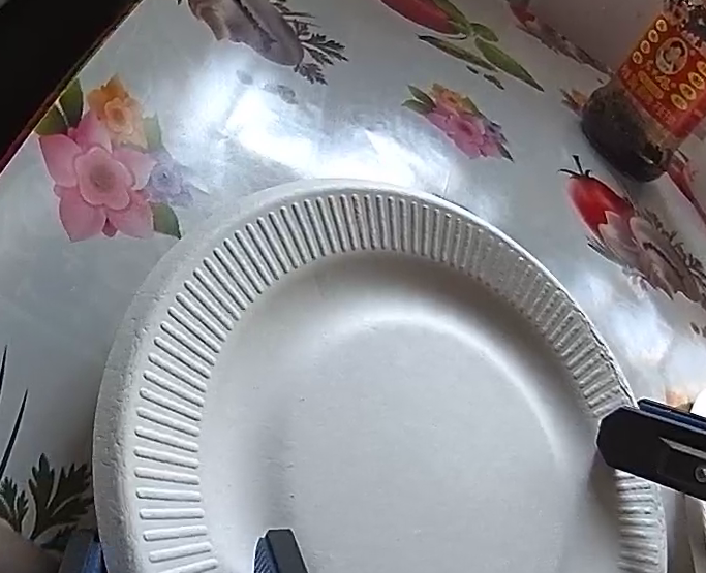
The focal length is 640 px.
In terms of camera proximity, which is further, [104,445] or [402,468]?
[402,468]

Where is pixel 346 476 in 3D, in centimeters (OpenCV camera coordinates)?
(-0.1, 4.5, 14.9)

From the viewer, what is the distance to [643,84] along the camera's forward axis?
0.343 meters

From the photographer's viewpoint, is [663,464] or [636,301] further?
[636,301]

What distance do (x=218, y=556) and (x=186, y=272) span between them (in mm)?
64

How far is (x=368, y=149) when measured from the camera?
0.803ft

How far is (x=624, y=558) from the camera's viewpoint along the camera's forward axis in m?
0.173

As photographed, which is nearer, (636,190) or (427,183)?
(427,183)

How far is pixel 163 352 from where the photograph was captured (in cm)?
13.0

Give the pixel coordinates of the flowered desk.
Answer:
(283, 109)

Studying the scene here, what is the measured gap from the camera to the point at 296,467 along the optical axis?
14.3cm

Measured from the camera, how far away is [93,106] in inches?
6.57

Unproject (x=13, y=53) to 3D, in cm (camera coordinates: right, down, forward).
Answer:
(-17.2, -13.4, 29.3)

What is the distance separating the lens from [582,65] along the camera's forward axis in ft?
1.592

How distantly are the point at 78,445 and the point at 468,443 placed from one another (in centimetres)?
10.5

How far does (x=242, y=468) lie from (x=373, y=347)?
0.179 ft

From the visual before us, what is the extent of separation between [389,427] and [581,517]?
0.236ft

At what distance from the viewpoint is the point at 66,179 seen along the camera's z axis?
154 millimetres
